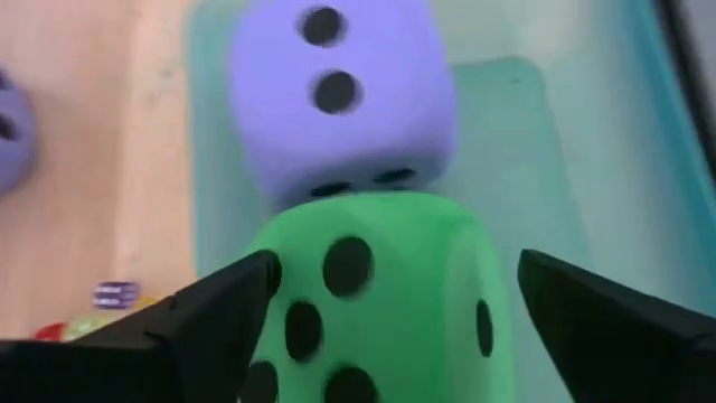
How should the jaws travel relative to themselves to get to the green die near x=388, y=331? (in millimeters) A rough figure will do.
left by 3, down by 7 and back by 21
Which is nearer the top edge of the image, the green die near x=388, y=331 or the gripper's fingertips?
the gripper's fingertips
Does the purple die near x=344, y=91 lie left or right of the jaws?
left
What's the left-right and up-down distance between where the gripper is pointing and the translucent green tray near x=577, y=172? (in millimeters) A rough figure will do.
right by 106 and up by 4
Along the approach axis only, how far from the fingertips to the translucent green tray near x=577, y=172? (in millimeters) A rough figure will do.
92
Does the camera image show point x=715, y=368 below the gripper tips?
yes
